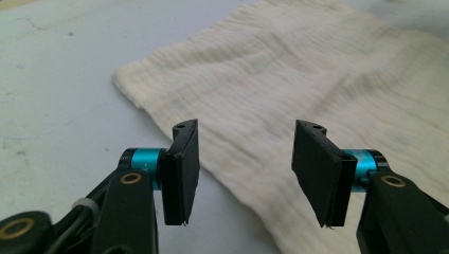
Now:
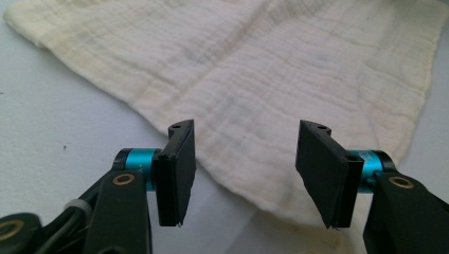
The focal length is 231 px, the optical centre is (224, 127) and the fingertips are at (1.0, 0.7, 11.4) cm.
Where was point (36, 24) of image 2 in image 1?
[136, 85]
